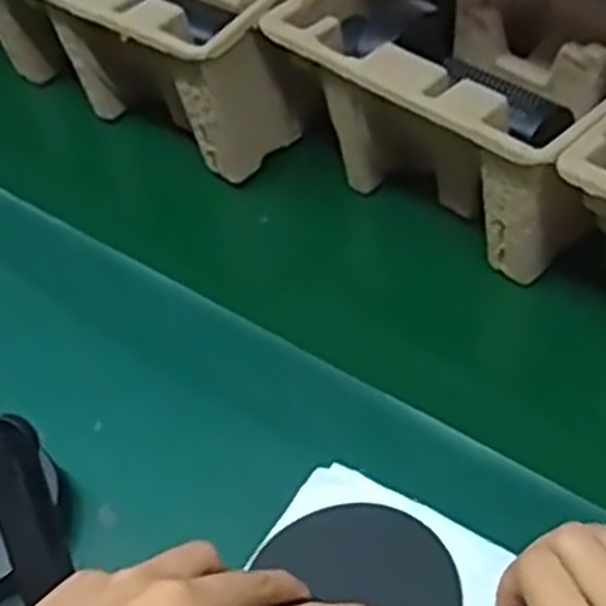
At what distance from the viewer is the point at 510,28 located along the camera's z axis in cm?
59.6

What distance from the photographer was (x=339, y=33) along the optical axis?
59.1cm

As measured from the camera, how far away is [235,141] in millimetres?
637

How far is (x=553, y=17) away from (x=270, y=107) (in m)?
0.194

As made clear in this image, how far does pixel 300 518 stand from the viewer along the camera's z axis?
402 mm

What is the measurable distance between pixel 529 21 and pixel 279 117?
0.587ft

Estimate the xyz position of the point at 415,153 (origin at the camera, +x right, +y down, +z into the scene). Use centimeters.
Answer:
(7.5, -9.7, 61.1)

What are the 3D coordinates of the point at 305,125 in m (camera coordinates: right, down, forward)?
(0.004, -0.125, 0.679)

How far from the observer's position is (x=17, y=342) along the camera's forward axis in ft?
1.910

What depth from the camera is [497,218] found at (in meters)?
0.536

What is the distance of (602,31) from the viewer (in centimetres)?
55.3

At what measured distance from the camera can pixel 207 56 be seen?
1.904ft

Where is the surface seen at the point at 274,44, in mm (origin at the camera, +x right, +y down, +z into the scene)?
(-16, -160, 602)

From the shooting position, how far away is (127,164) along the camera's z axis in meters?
0.771
